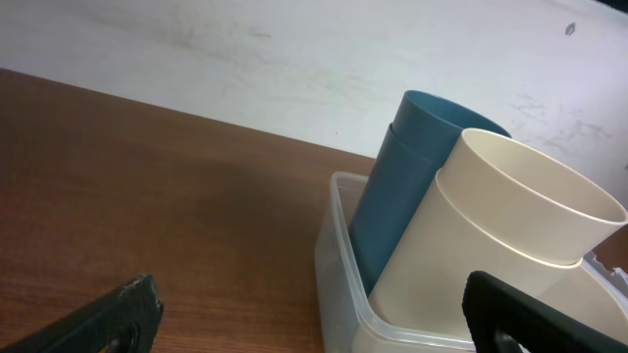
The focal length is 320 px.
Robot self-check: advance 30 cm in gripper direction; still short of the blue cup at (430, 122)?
Nope.

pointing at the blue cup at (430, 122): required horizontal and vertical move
Right 8 cm and up 1 cm.

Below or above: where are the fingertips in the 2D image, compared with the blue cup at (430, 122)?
Below.

